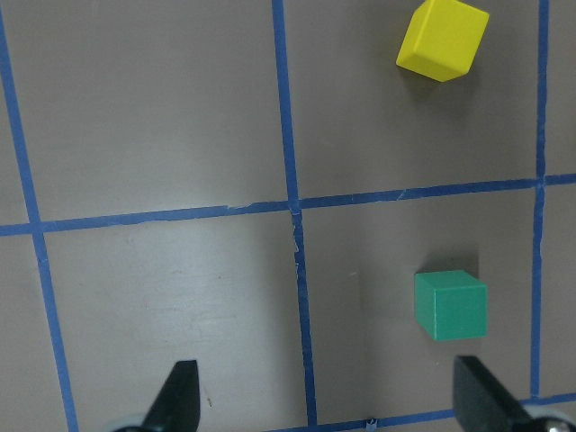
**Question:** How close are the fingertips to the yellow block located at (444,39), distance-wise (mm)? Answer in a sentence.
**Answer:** The Euclidean distance from the gripper fingertips to the yellow block located at (444,39) is 284 millimeters.

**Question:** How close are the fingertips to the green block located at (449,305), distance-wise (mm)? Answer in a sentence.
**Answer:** The Euclidean distance from the gripper fingertips to the green block located at (449,305) is 243 millimeters.

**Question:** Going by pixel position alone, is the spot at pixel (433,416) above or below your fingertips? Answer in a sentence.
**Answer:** The spot at pixel (433,416) appears below the fingertips in the frame.

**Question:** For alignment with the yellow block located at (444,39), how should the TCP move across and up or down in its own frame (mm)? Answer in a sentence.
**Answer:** To line the gripper up with the yellow block located at (444,39) in its own frame, it should move 108 millimeters right and 179 millimeters up.

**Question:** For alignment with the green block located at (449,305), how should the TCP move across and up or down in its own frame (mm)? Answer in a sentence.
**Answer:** To center the green block located at (449,305) on the tool axis, the gripper moves 126 millimeters right and 43 millimeters down.

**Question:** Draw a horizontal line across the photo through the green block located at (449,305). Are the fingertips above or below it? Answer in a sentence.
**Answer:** The fingertips appear below the green block located at (449,305) in the photo.

